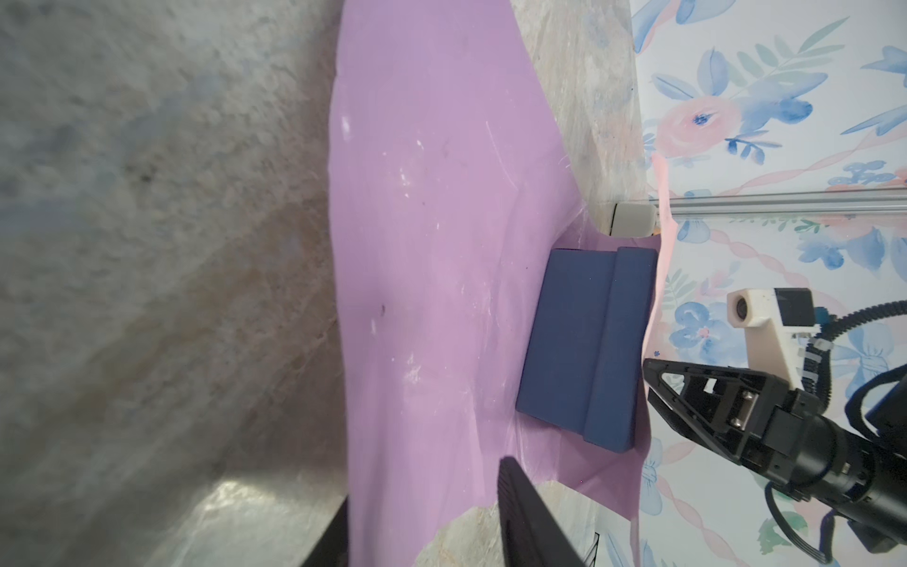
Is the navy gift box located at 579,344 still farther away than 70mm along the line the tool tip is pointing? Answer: yes
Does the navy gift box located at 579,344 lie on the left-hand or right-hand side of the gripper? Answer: right
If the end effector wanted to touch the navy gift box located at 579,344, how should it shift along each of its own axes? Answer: 99mm right, 48mm down and 126mm forward
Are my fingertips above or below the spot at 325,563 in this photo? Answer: above
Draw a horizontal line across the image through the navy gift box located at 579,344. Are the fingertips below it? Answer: yes
